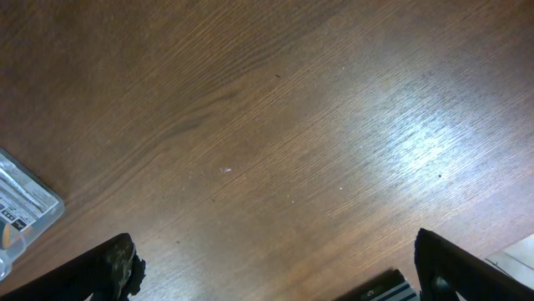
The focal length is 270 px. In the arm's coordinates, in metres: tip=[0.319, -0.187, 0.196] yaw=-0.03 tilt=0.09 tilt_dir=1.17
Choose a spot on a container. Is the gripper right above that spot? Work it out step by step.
Container: at (32, 207)
Where the gripper would land: (259, 117)
Error right in the image: about -0.236 m
Error up in the image: about -0.087 m
Image right, in the arm's axes = (cos(yaw), sin(yaw)) = (cos(-0.03), sin(-0.03)) = (1.000, -0.030)
Image up, in the arm's axes = (-sin(yaw), cos(yaw)) = (0.030, 1.000)
Move = error right * image right + error up * image up = -0.236 * (1.000, -0.030) + (-0.087) * (0.030, 1.000) = (-0.239, -0.080) m
New position = tip + move = (0.319, -0.187) + (-0.239, -0.080) = (0.080, -0.267) m
Distance to move = sqrt((-0.239)^2 + (-0.080)^2) = 0.252 m
Lined up (within 0.02 m)? 0.252 >= 0.02, so no
